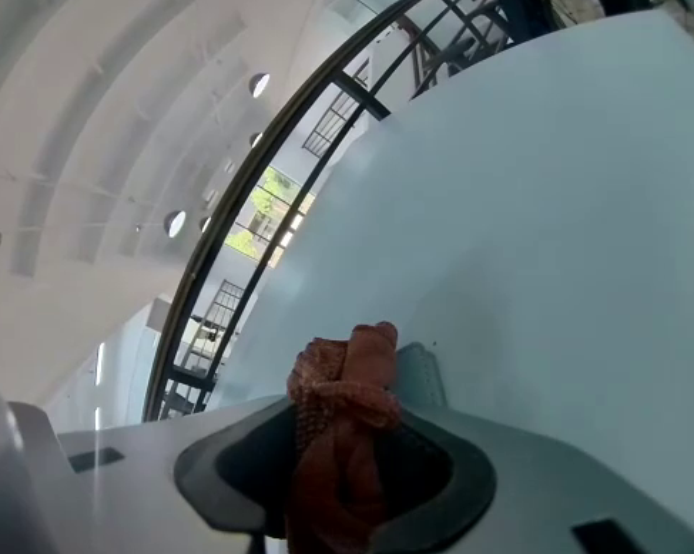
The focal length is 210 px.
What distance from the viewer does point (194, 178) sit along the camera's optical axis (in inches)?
187.03

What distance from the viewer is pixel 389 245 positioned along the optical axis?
8.08 inches

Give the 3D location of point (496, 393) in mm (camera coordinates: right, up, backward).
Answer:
(67, -50, -77)

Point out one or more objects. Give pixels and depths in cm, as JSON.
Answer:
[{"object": "cloth", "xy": [341, 417], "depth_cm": 7.6}]

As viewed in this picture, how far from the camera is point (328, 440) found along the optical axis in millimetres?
73

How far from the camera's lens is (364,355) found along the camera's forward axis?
0.322 ft

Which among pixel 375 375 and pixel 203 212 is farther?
pixel 203 212

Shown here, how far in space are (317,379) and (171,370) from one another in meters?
0.980

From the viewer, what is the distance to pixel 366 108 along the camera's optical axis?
809mm

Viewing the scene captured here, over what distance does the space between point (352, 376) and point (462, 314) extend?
7.0 cm

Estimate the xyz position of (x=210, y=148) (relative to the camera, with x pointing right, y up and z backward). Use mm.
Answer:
(-3553, 3448, -4633)

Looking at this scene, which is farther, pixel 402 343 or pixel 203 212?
pixel 203 212

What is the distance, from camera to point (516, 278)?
95 mm

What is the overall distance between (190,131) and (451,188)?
5871mm

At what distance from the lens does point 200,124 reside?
148.28 inches

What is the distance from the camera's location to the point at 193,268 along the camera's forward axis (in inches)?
26.00

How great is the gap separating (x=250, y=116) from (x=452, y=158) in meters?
7.593
